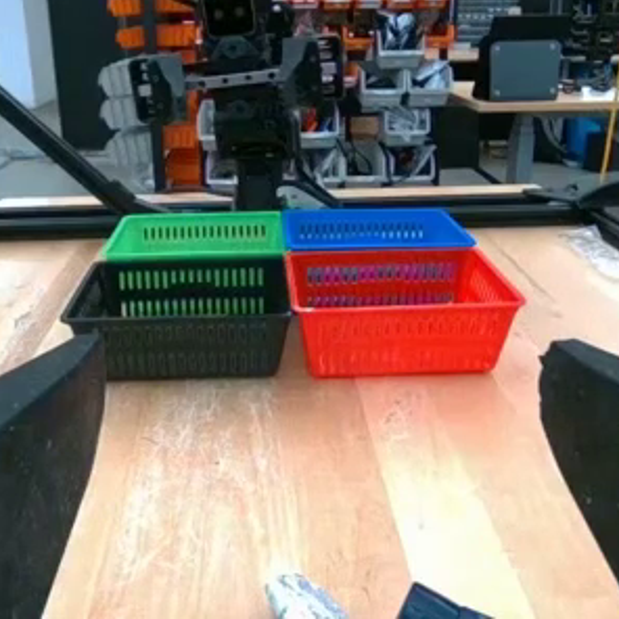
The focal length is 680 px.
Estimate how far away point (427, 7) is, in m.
2.19
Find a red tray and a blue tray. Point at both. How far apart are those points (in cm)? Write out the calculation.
Red tray: at (404, 312), depth: about 42.9 cm
Blue tray: at (335, 228), depth: about 60.6 cm
Gap across the image: about 6.2 cm
Depth gap = 60.6 - 42.9 = 17.7 cm
Total distance = sqrt(gap across the image^2 + depth gap^2) = sqrt(6.2^2 + 17.7^2) = 18.8 cm
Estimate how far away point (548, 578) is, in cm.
29.6
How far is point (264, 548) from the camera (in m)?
0.32
